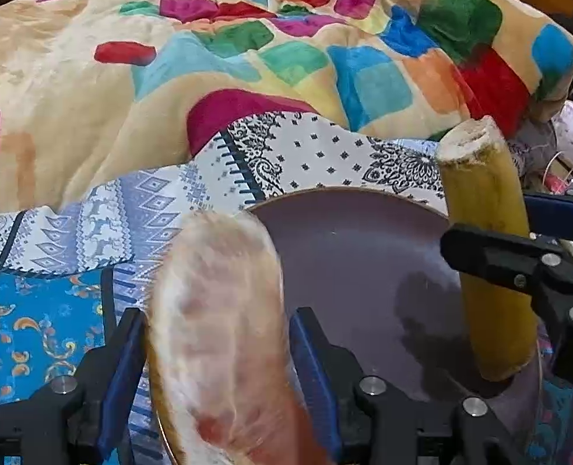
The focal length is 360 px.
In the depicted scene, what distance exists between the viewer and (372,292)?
0.183 metres

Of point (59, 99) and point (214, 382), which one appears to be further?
point (59, 99)

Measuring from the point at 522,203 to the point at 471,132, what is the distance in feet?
0.114

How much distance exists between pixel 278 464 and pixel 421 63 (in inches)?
20.87

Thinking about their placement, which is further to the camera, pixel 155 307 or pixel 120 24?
pixel 120 24

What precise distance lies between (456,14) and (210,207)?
1.789 ft

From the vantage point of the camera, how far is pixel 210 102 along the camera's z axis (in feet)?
0.994

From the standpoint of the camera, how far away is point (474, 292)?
0.133 m

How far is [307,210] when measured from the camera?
203mm

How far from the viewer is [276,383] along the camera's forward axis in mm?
102

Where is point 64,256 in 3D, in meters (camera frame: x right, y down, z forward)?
(-0.183, 0.021, 0.258)

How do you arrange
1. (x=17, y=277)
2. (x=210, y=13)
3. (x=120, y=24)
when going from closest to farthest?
(x=17, y=277)
(x=120, y=24)
(x=210, y=13)

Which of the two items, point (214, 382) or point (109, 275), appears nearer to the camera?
point (214, 382)

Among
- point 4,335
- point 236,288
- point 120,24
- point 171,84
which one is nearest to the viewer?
point 236,288

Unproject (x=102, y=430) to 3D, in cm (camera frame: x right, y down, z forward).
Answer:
(-3.6, 4.2, 5.9)

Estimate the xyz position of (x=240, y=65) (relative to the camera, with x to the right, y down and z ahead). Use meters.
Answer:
(-0.050, -0.203, 0.401)

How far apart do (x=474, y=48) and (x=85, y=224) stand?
61.3 cm

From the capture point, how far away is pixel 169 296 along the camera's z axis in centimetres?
10.1

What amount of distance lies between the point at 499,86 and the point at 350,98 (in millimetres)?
263

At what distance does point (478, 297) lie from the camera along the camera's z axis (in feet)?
0.433

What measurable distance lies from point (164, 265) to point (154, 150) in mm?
226

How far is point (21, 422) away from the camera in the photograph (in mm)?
53

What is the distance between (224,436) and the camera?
3.49 inches
